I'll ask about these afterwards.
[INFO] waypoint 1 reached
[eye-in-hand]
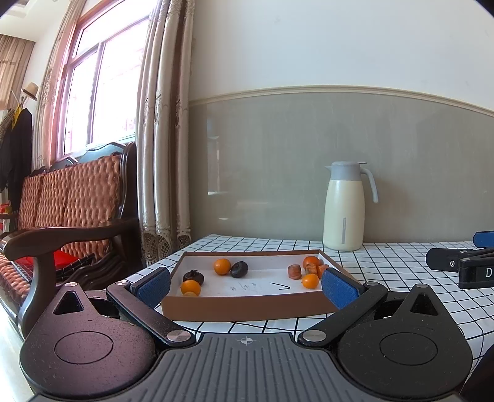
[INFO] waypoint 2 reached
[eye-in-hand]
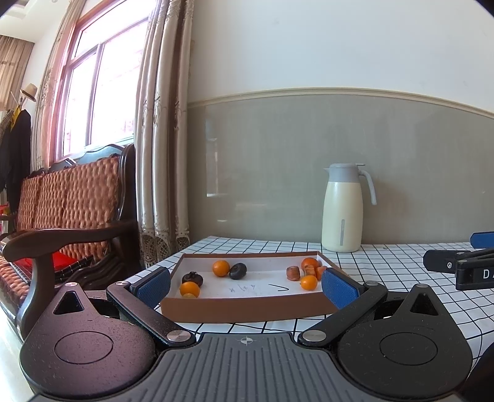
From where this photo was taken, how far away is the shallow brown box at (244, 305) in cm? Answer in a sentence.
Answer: The estimated depth of the shallow brown box at (244, 305) from the camera is 33.8 cm.
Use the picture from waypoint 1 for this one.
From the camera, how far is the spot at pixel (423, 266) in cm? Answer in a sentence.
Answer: The camera sees the spot at pixel (423, 266) at a depth of 48.8 cm.
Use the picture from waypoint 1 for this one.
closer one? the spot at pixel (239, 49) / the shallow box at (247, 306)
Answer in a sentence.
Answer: Comparing the spot at pixel (239, 49) with the shallow box at (247, 306), the nearer to the camera is the shallow box at (247, 306).
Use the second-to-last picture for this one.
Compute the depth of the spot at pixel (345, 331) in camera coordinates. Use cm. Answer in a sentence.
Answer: From the lens, the spot at pixel (345, 331) is about 6.3 cm away.
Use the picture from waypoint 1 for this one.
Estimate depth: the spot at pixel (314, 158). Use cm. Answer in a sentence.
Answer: The spot at pixel (314, 158) is at a depth of 79.8 cm.
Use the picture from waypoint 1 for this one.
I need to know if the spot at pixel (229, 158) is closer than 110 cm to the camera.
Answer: Yep.
